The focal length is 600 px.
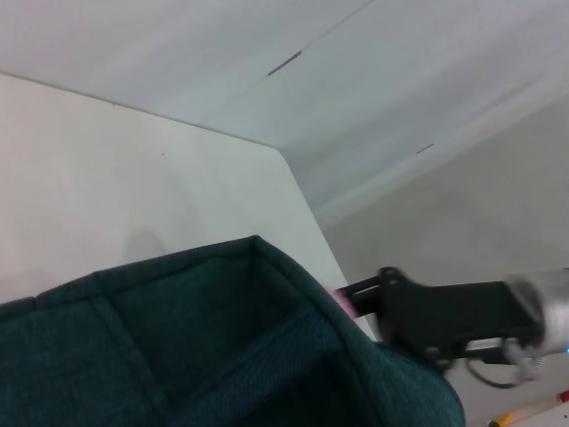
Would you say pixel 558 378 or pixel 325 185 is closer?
pixel 325 185

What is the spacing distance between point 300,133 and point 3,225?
0.518 m

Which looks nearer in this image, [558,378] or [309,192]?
[309,192]

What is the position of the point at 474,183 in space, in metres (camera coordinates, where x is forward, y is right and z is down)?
(1.380, 0.432, -0.068)

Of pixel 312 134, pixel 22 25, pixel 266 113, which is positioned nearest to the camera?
pixel 22 25

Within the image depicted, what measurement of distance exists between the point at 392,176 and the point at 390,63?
23.70 inches

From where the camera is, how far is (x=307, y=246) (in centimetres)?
78.9

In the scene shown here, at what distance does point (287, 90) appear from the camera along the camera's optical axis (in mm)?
672

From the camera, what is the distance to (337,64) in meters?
0.661

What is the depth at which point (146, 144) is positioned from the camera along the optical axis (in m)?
0.558

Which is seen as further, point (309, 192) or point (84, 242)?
point (309, 192)

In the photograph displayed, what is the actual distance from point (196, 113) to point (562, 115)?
0.972 m

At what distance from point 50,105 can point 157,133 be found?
0.136 meters

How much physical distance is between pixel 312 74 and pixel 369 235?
0.859 m

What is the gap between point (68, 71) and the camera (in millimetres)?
464

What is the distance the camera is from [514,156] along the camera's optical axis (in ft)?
4.427

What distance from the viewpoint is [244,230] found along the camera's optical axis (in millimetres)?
647

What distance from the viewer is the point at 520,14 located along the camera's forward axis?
0.746 meters

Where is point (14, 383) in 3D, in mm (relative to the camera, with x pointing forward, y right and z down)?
(290, -131, 82)

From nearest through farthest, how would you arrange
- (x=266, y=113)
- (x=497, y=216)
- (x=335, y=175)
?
(x=266, y=113) < (x=335, y=175) < (x=497, y=216)

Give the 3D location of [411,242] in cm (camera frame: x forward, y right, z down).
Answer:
(143.5, 30.3, 6.9)

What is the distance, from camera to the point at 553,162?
4.336 ft

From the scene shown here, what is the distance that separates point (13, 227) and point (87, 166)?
0.106 m
